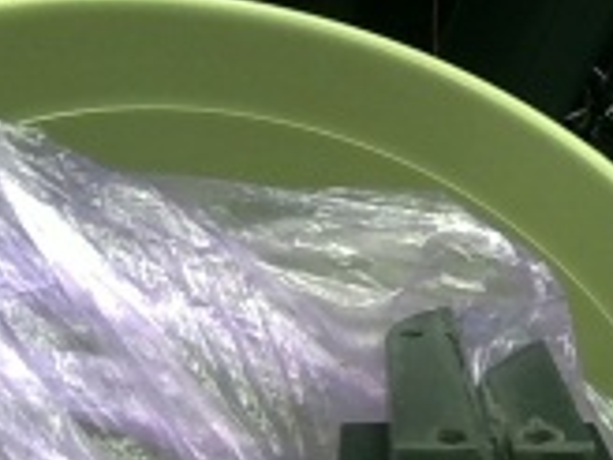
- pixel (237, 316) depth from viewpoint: 0.134 metres
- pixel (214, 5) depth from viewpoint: 0.227 metres
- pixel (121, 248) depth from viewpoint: 0.143 metres
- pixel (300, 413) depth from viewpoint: 0.121 metres
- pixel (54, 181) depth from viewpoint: 0.152 metres
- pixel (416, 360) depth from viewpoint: 0.092 metres
